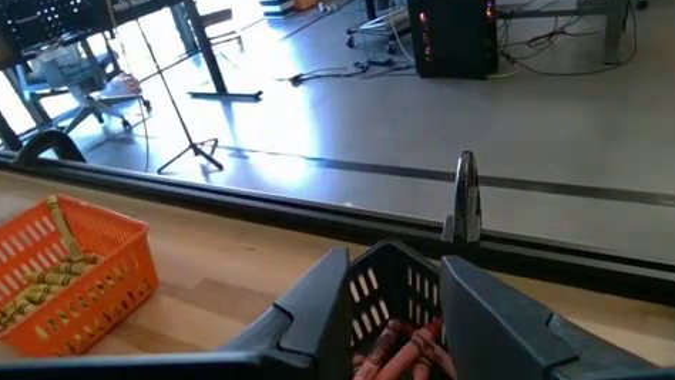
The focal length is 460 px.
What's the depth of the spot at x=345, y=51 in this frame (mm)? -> roughly 3802 millimetres
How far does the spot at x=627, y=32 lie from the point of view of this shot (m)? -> roughly 2.941 metres
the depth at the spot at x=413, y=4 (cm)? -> roughly 284.0 centimetres
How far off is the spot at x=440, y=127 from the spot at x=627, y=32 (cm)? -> roughly 163.7 centimetres
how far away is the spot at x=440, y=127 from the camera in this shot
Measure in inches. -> roughly 94.8 inches
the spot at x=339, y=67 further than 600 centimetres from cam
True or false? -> false
